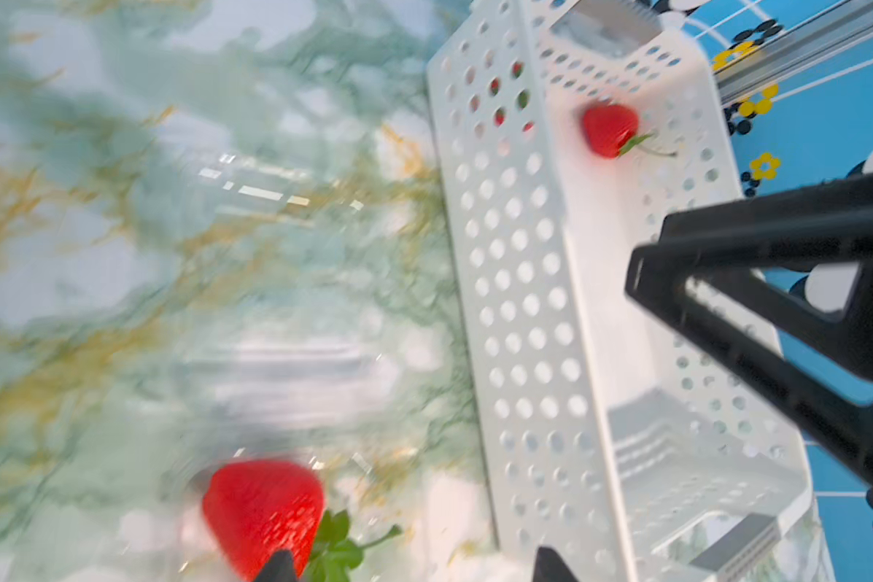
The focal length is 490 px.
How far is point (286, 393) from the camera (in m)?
0.209
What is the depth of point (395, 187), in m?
0.264
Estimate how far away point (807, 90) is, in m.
0.575
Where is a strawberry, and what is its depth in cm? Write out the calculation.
Location: (262, 504)
Edge pixels: (208, 524), (323, 513)
Size in pixels = sqrt((323 - 208)^2 + (524 - 513)^2) = 116 px
Actual size: about 4.1 cm
Depth = focal length * actual size / size in pixels = 490 * 4.1 / 116 = 17.3 cm
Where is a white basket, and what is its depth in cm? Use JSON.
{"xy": [593, 389], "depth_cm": 20.0}
